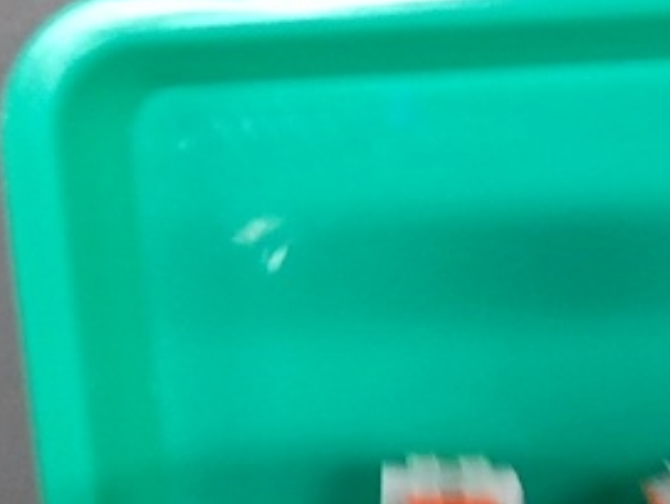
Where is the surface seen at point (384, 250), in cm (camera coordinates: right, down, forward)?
(1.4, 0.0, 26.5)

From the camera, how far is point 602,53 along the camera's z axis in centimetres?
24.7

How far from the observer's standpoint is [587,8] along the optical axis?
0.743 ft

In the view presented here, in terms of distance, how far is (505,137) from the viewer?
0.844ft

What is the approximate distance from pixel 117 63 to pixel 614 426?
0.547 ft

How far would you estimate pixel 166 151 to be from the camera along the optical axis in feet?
0.871

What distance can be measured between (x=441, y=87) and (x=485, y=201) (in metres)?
0.033

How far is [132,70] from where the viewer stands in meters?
0.249

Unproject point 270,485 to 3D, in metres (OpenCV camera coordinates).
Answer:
(-0.018, 0.068, 0.279)

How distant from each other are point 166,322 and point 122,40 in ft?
0.264

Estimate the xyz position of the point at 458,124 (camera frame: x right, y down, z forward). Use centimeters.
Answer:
(3.4, -3.4, 25.8)

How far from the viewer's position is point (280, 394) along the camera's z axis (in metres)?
0.274

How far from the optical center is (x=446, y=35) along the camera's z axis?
0.787ft

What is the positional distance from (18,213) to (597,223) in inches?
5.91

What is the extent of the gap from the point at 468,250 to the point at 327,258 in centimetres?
3.9

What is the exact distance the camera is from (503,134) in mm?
257

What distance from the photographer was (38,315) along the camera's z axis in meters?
0.241

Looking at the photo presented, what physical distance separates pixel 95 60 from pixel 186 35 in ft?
0.076
